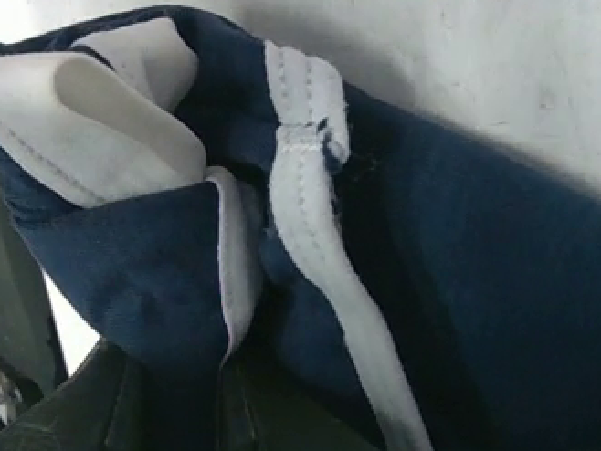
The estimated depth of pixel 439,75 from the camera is 9.6 cm.
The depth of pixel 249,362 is 11.5 cm.
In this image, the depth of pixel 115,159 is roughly 9.8 cm.
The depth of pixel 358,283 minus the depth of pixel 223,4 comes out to -3.0 cm.
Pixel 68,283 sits 11.2 cm from the camera.
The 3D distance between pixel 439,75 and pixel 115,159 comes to 4.0 cm.
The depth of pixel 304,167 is 9.2 cm.
